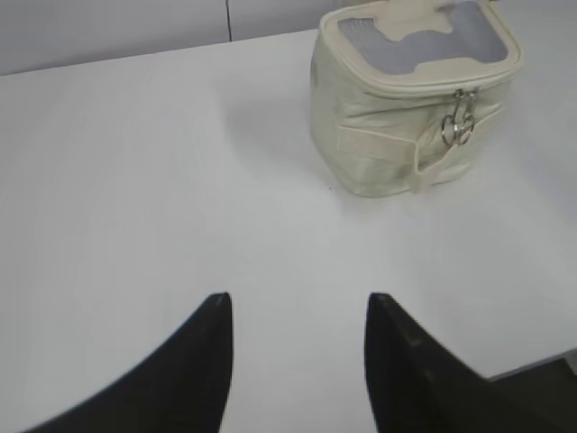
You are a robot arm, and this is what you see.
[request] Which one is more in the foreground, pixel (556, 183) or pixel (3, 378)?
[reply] pixel (3, 378)
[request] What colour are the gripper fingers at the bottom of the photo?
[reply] The gripper fingers are black.
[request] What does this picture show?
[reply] A small fabric pouch with a zip and a mesh panel sits near the back of a plain tabletop, with two dark gripper fingers at the bottom of the view.
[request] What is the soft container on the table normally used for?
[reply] Holding and carrying small items
